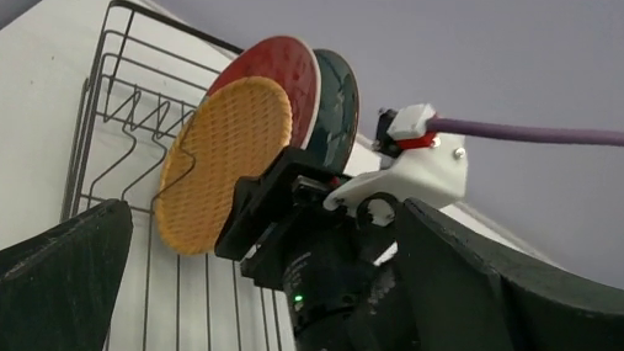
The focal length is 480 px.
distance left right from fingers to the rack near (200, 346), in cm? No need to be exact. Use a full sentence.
The lateral offset of the rack near (200, 346) from the gripper fingertips is 7 cm left.

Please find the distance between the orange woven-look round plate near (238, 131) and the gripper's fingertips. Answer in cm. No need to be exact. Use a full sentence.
Measured from the fingertips, the orange woven-look round plate near (238, 131) is 33 cm away.

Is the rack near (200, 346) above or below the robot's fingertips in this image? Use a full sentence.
In the image, the rack near (200, 346) is below the robot's fingertips.

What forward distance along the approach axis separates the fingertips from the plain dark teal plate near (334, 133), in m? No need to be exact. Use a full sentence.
Moving straight along its axis, the tool tip reaches the level of the plain dark teal plate near (334, 133) after 0.20 m.

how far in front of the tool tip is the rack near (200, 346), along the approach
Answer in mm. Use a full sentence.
Ignoring sideways offset, the rack near (200, 346) is ahead of the fingertips along the gripper's pointing direction by 58 mm.

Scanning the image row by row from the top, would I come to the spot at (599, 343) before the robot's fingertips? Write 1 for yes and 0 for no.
0.

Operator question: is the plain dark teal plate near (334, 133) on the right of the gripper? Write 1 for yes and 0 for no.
1

